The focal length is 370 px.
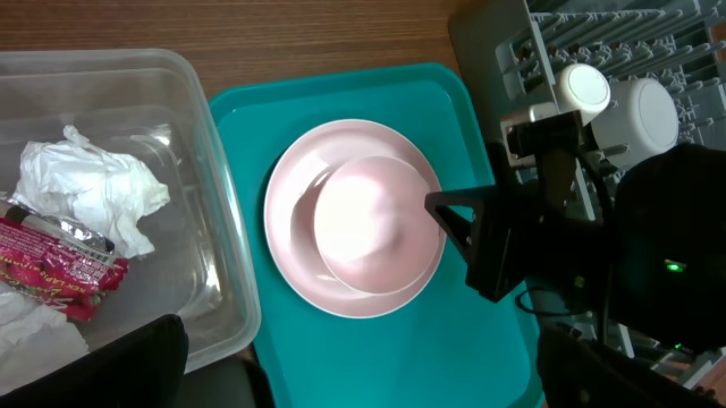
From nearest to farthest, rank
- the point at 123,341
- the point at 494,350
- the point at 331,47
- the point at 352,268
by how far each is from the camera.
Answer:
the point at 123,341 → the point at 352,268 → the point at 331,47 → the point at 494,350

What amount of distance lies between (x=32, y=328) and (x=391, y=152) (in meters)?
0.312

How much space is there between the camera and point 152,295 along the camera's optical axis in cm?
28.3

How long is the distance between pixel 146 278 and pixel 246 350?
0.320ft

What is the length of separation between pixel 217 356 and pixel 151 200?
12.8 cm

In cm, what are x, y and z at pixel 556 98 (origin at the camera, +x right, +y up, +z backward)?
(19.2, 10.8, -36.7)

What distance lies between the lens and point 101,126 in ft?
0.901

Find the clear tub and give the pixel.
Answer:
(216, 227)

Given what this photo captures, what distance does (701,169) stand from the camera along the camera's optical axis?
163mm

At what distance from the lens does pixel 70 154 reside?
239mm

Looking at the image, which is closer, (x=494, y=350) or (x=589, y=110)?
(x=589, y=110)

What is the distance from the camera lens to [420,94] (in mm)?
417

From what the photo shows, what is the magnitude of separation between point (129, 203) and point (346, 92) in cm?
22.3

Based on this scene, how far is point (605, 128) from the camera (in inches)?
17.73

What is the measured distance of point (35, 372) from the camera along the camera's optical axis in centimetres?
24.1

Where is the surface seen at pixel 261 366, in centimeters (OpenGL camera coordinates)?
(-8.5, -13.4, -30.4)

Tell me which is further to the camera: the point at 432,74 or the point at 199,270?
the point at 432,74

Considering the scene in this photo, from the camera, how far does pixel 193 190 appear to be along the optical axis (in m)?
0.304
